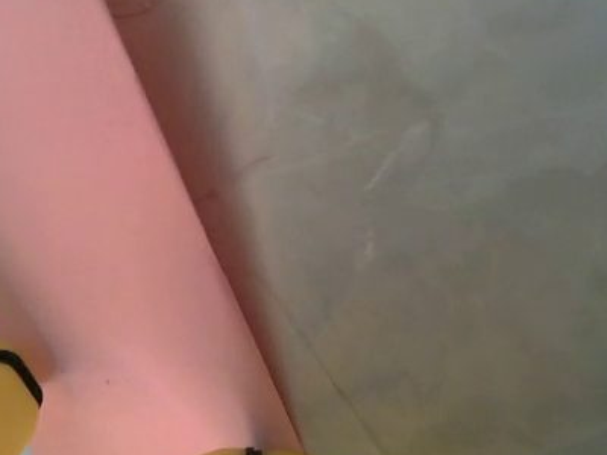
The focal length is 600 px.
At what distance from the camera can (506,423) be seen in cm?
6.1

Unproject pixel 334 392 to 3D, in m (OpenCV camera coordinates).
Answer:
(0.004, 0.021, 0.075)

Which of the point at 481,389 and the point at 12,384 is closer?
the point at 481,389

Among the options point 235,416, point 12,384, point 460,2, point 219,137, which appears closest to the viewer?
point 460,2

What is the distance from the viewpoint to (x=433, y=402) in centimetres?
6.6

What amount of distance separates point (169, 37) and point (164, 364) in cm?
5.5

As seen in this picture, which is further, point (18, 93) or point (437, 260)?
point (18, 93)

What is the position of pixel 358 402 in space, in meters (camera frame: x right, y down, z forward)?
(0.007, 0.022, 0.073)

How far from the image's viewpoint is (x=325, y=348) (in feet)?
0.24

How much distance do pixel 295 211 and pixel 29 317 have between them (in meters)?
0.09

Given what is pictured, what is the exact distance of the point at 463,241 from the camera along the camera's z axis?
0.06m

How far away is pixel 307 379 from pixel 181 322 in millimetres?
25

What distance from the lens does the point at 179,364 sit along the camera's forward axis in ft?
0.32

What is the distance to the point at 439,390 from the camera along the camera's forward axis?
6.5 cm

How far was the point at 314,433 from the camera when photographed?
0.08m

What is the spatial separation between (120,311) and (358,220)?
5.6 centimetres

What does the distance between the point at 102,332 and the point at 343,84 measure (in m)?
0.07

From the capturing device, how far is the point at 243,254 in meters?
0.08

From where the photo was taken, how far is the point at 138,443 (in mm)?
116

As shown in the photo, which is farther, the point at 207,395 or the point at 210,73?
the point at 207,395

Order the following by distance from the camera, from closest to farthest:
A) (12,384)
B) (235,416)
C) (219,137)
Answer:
(219,137) < (235,416) < (12,384)

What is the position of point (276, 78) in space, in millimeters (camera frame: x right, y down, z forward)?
(-3, -16, 63)
